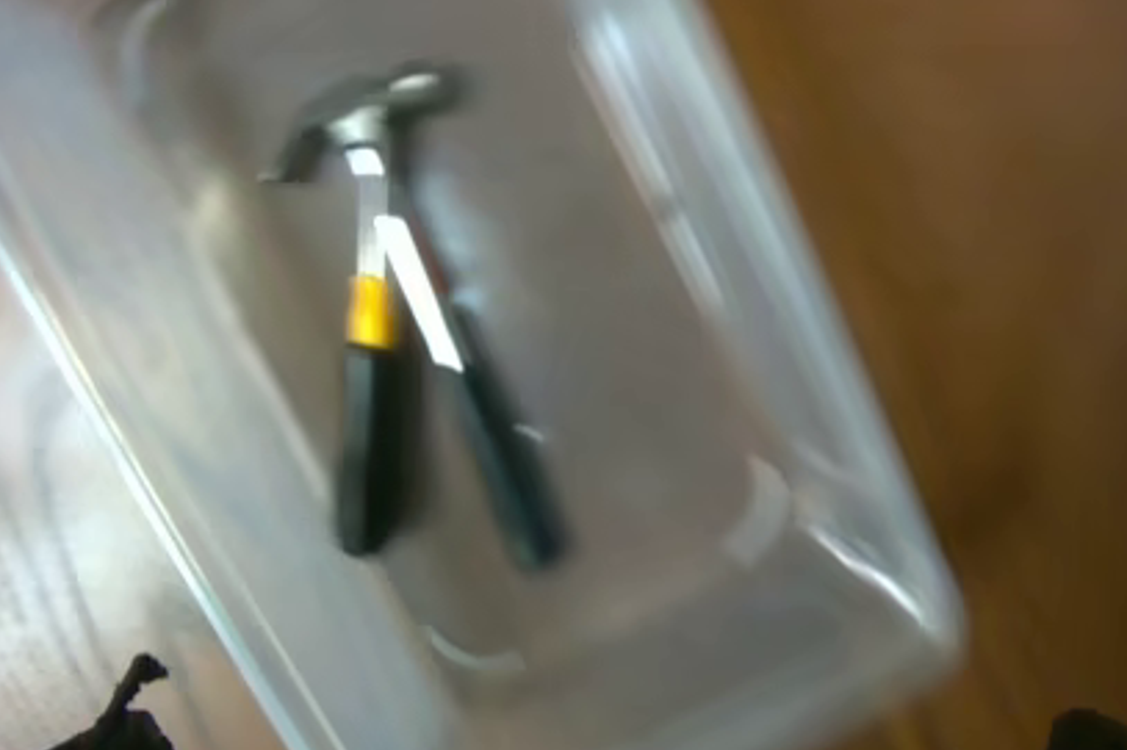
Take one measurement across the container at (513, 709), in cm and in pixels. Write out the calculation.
Actual size ≈ 26.4 cm
Edge pixels: (128, 472), (746, 109)
Apparent size = √((746 − 128)² + (472 − 109)²) = 717 px
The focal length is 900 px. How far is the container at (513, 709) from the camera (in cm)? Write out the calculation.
Depth = focal length × actual size ÷ apparent size = 900 × 26.4 ÷ 717 = 33.1 cm
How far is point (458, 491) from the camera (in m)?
0.342
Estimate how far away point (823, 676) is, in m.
0.259
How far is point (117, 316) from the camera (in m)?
0.329
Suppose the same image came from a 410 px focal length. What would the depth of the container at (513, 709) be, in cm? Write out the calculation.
Depth = focal length × actual size ÷ apparent size = 410 × 26.4 ÷ 717 = 15.1 cm
